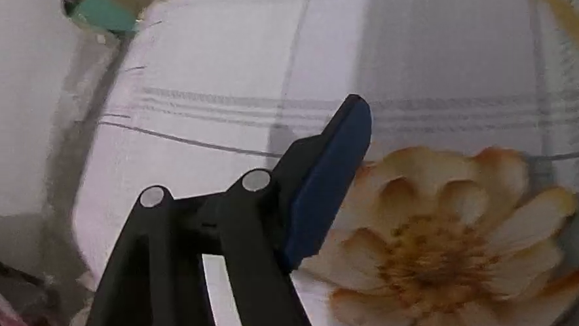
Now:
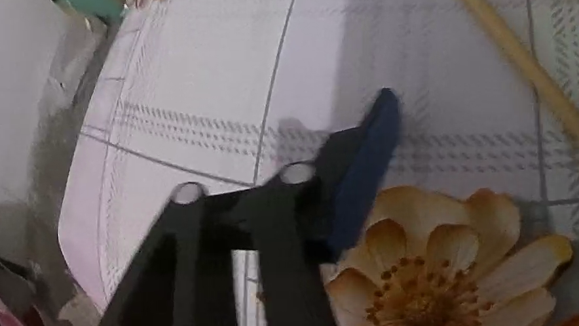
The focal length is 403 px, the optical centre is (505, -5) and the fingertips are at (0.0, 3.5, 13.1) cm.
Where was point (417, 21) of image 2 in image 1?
[426, 0]
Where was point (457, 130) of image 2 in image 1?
[465, 93]
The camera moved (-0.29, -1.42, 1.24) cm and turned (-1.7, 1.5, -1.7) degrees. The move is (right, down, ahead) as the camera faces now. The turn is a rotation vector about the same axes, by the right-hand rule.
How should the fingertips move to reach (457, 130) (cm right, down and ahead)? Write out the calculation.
Match in image 1: (465, 93)
Lens distortion: small
Without the rotation = (465, 93) rotated by (1.7, -1.5, 1.7) degrees = (452, 79)
Parallax in y = 79 - 130 = -51 px
Pixels from centre = 79 - (-5) = 84 px
Depth = (focal length · move down - pixels from centre · move ahead) / parallax = (403 · (-1.42) - 84 · 1.24) / (-51) = (-572.26 - 104.16) / (-51) = -676.42 / (-51) = 13.3 cm
Right of the camera ≈ -1.6 cm
Down from the camera ≈ 4.7 cm
Offset = (right, down, depth) - fingertips = (-1.6, 4.7, 13.3) - (0.0, 3.5, 13.1) = (-1.6, 1.2, 0.2) cm
Would closing now pinch that exact spot? maybe
